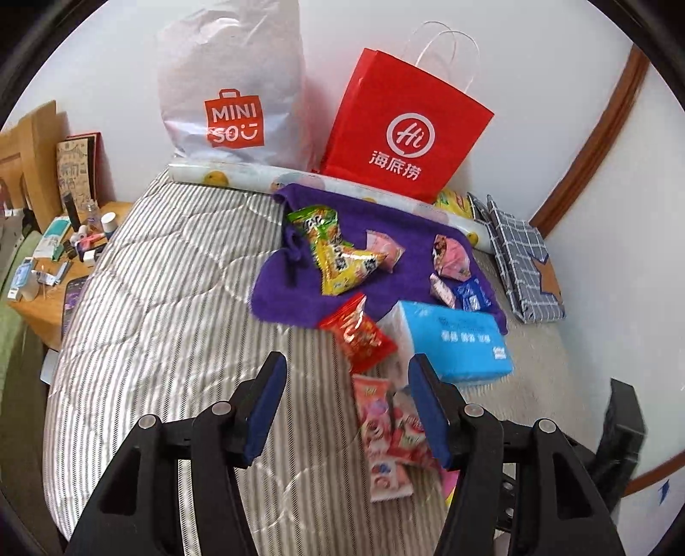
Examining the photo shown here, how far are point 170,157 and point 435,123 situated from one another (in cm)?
56.0

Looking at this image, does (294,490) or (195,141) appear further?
(195,141)

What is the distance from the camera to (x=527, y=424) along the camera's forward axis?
0.29m

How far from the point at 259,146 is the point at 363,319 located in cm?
30.1

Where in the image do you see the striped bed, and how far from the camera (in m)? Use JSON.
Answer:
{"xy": [163, 300], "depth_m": 0.228}

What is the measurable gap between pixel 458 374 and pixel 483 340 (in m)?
0.06

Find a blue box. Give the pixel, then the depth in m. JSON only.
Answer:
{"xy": [454, 340], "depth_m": 0.256}

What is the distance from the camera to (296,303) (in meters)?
0.25

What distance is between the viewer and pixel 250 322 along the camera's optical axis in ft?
0.84

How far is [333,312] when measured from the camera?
0.863 ft

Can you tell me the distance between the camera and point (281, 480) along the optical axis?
173mm

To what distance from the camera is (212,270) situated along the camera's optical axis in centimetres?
27.5

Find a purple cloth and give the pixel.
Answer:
(300, 282)

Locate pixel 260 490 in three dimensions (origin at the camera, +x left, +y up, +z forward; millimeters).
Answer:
(72, -163, 160)

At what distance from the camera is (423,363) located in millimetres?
106

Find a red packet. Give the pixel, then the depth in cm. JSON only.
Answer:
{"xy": [360, 334], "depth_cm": 25.3}

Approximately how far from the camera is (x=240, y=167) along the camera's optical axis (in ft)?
1.12

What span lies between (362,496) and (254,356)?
16.7 centimetres

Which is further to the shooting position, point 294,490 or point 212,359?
point 212,359

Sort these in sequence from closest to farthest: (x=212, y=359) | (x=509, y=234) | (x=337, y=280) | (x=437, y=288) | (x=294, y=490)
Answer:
(x=294, y=490), (x=212, y=359), (x=337, y=280), (x=437, y=288), (x=509, y=234)

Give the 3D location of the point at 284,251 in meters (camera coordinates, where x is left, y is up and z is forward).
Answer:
(0.068, 0.042, 0.274)
